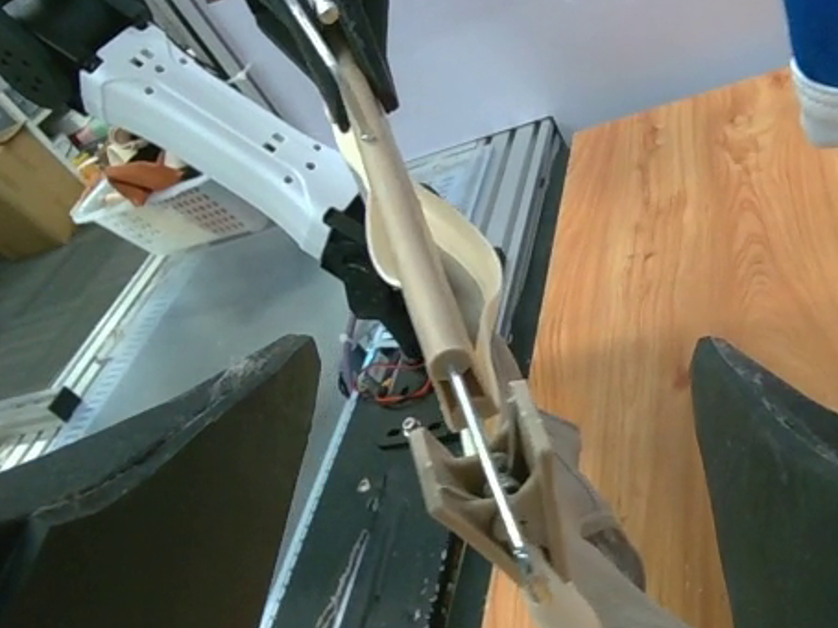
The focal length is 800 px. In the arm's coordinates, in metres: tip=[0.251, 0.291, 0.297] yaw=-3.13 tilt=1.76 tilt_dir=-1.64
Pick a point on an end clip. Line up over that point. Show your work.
End clip: pixel (484, 490)
Spot straight below the gripper: (548, 422)
Gap right in the picture ≈ -0.018 m
Gap up in the picture ≈ -0.007 m
Picture right, in the arm's axes = (cos(yaw), sin(yaw)) = (cos(-3.13), sin(-3.13)) = (-1.000, -0.012)
Picture up, in the arm's axes = (-sin(yaw), cos(yaw)) = (0.012, -1.000)
Move = gap right × picture right + gap up × picture up = -0.018 × (-1.000, -0.012) + (-0.007) × (0.012, -1.000) = (0.018, 0.007) m
Goal = tip + move = (0.251, 0.291) + (0.018, 0.007) = (0.269, 0.298) m
Distance to move = √(0.018² + 0.007²) = 0.019 m
Lined up before the move (within 0.02 m)? 0.019 < 0.02, so yes
